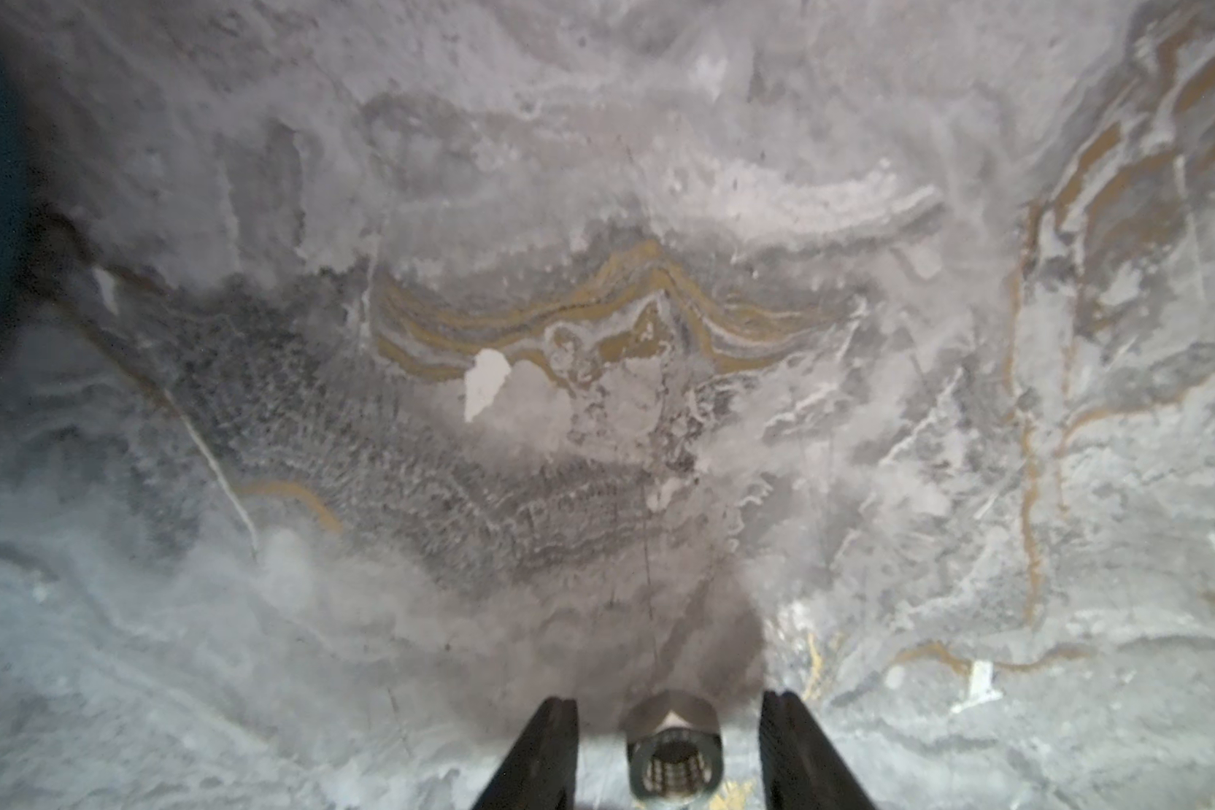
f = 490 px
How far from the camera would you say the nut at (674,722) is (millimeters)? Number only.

96

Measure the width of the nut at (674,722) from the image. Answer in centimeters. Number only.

1.9

